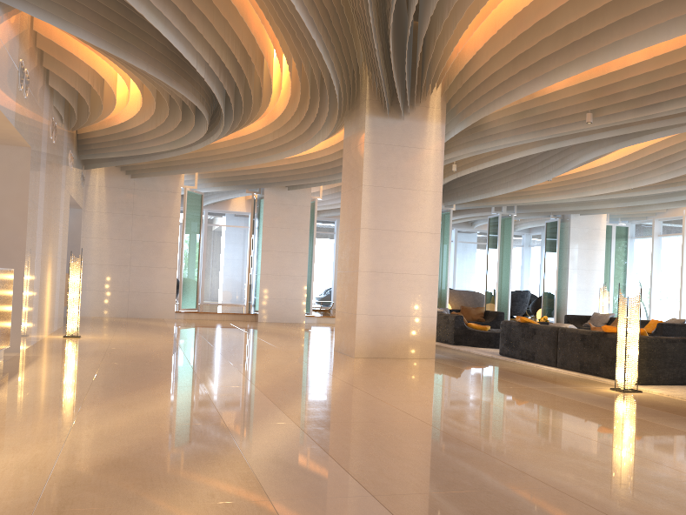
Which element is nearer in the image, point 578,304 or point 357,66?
point 357,66

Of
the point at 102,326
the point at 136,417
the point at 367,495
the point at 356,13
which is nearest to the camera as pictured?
the point at 367,495

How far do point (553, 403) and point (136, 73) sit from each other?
7458mm

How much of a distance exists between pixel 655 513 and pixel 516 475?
0.86 m

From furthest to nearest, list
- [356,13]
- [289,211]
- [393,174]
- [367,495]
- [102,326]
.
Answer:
1. [289,211]
2. [102,326]
3. [393,174]
4. [356,13]
5. [367,495]

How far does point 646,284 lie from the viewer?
76.2 feet

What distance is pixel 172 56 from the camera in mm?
9940

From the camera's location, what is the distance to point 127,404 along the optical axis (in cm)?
629

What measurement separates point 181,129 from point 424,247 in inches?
216

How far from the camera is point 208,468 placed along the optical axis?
4211mm

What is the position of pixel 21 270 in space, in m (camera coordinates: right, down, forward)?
(-4.05, 0.18, 10.10)

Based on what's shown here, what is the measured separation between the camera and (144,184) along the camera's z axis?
790 inches

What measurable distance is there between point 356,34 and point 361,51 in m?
1.08

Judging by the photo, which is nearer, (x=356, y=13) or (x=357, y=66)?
(x=356, y=13)

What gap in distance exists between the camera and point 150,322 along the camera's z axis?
59.7ft

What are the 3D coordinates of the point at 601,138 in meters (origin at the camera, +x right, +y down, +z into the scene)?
(4.01, -1.85, 11.77)

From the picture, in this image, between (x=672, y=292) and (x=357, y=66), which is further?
(x=672, y=292)

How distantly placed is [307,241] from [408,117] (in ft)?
31.8

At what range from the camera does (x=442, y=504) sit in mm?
3617

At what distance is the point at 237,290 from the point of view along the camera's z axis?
27961mm

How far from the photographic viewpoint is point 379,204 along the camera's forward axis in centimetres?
1127

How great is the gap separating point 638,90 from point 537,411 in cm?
528

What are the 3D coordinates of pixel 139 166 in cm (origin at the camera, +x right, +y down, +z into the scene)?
(-495, -221, 1938)
